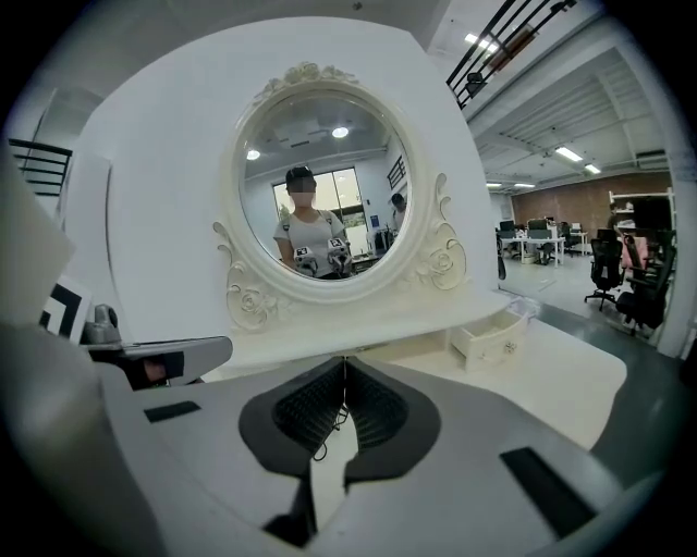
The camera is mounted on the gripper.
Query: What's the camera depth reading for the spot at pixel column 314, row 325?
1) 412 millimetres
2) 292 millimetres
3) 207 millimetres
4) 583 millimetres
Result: 1
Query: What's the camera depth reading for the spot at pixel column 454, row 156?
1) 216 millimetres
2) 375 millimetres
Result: 2
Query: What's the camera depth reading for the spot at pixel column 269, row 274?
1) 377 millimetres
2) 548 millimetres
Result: 1
